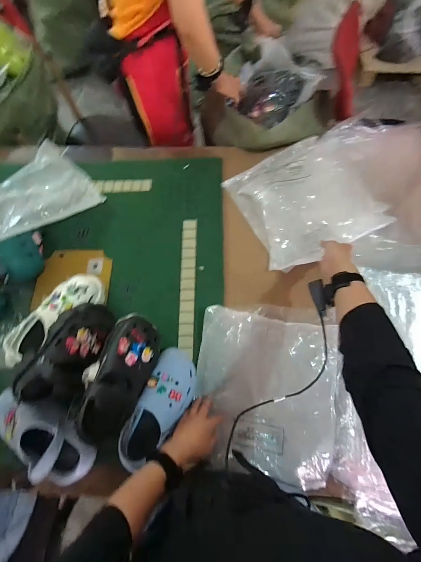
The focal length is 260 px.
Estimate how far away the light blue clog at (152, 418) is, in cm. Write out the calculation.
Endpoints: (188, 355), (128, 471)
Real span: about 28.5 cm
Span in pixels = sqrt((188 - 128)^2 + (471 - 355)^2) = 131 px
Distance = focal length * real span / span in pixels = 260 * 28.5 / 131 = 56.6 cm
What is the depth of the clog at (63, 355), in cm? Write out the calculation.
Endpoints: (85, 303), (39, 401)
Real span: about 24.1 cm
Span in pixels = sqrt((85 - 39)^2 + (401 - 303)^2) = 108 px
Distance = focal length * real span / span in pixels = 260 * 24.1 / 108 = 58.0 cm
